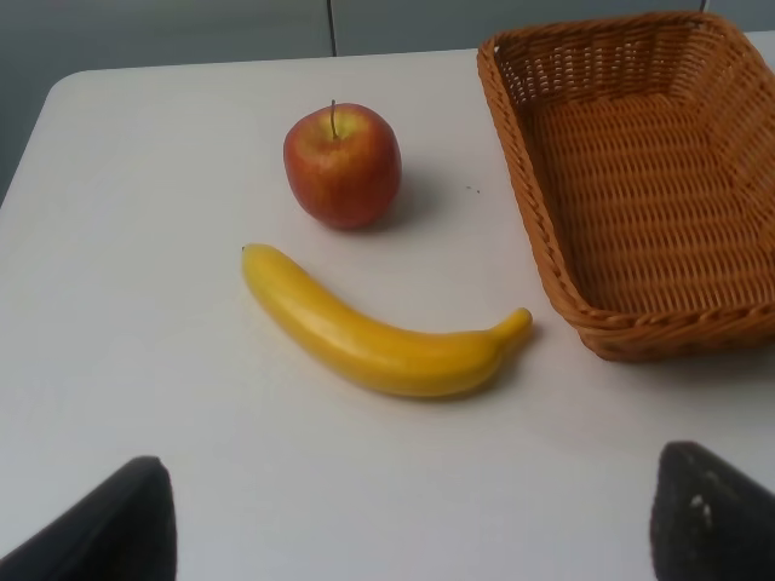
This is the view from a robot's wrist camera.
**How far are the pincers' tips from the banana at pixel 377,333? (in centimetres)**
Roughly 30.0 cm.

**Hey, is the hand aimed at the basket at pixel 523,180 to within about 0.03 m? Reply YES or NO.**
NO.

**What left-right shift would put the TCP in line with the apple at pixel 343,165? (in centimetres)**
3.4 cm left.

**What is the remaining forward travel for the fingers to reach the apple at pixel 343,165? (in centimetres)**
Roughly 36.0 cm.

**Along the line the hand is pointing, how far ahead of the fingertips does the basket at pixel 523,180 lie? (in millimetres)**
Roughly 342 mm.

